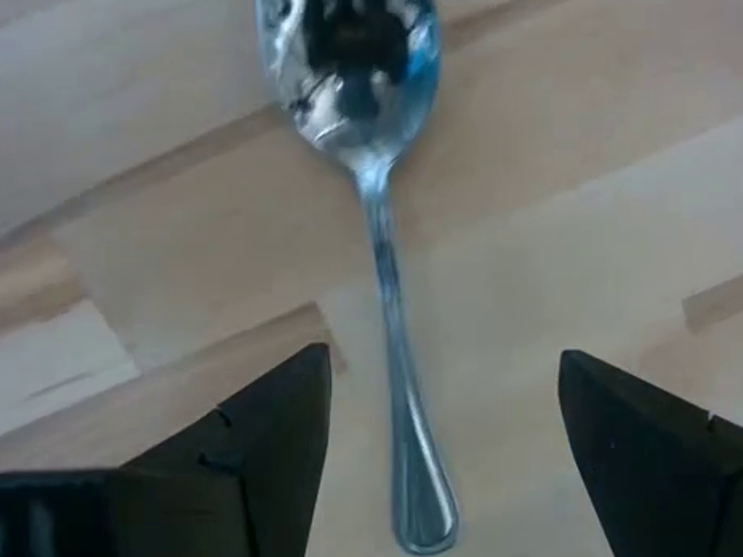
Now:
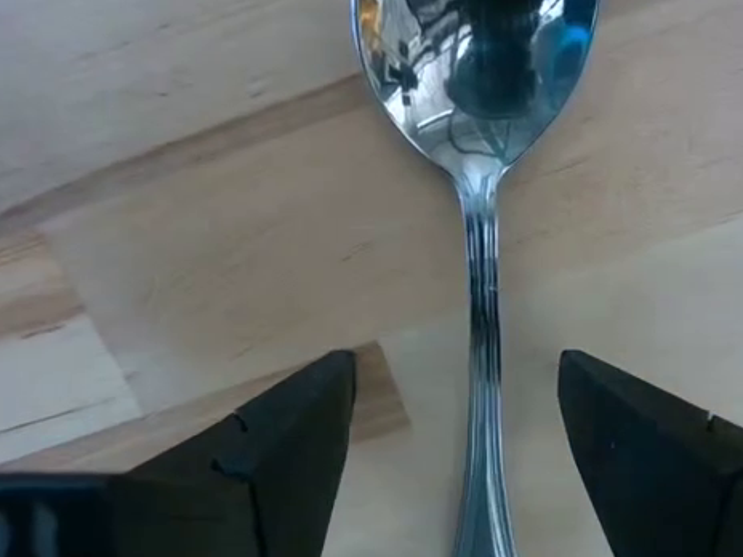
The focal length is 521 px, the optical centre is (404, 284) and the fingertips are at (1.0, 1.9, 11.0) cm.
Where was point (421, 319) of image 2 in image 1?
[345, 279]
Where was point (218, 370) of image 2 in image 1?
[196, 333]
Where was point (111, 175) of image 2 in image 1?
[102, 190]
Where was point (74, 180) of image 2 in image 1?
[74, 196]
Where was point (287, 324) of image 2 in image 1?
[243, 292]
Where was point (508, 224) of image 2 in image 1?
[401, 205]
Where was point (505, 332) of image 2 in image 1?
[406, 292]
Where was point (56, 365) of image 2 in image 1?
[69, 340]
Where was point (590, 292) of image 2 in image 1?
[472, 250]
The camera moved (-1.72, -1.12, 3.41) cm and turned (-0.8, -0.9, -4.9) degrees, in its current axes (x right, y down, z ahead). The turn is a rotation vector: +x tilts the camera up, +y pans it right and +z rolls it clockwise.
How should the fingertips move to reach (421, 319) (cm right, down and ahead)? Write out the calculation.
In image 1: (345, 279)
Lens distortion: small
Without the rotation = (345, 279) rotated by (0.8, 0.9, 4.9) degrees = (354, 267)
Parallax in x = 354 - 421 = -67 px
Pixels from centre = 354 - 404 = -50 px
Depth = (focal length × move right - pixels from centre × move ahead) / parallax = (521 × (-1.72) - (-50) × 3.41) / (-67) = (-896.12 - (-170.5)) / (-67) = -725.62 / (-67) = 10.8 cm
Right of the camera = (x - centre x) × depth / focal length = (421 - 404) × 10.8 / 521 = 0.4 cm
Down from the camera = (y - centre y) × depth / focal length = (319 - 284) × 10.8 / 521 = 0.7 cm
From the fingertips = (right, down, depth) - fingertips = (0.4, 0.7, 10.8) - (1.0, 1.9, 11.0) = (-0.6, -1.2, -0.2) cm
Would closing now pinch that exact spot? maybe
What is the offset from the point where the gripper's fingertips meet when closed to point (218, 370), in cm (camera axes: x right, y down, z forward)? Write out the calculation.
In image 1: (196, 333)
Lens distortion: small
Without the rotation = (196, 333) rotated by (0.8, 0.9, 4.9) degrees = (203, 308)
Parallax in y = 308 - 370 = -62 px
Pixels from centre = 308 - 284 = 24 px
Depth = (focal length × move down - pixels from centre × move ahead) / parallax = (521 × (-1.12) - 24 × 3.41) / (-62) = (-583.52 - 81.84) / (-62) = -665.36 / (-62) = 10.7 cm
Right of the camera = (x - centre x) × depth / focal length = (218 - 404) × 10.7 / 521 = -3.8 cm
Down from the camera = (y - centre y) × depth / focal length = (370 - 284) × 10.7 / 521 = 1.8 cm
From the fingertips = (right, down, depth) - fingertips = (-3.8, 1.8, 10.7) - (1.0, 1.9, 11.0) = (-4.8, -0.1, -0.3) cm
Would closing now pinch that exact spot? maybe
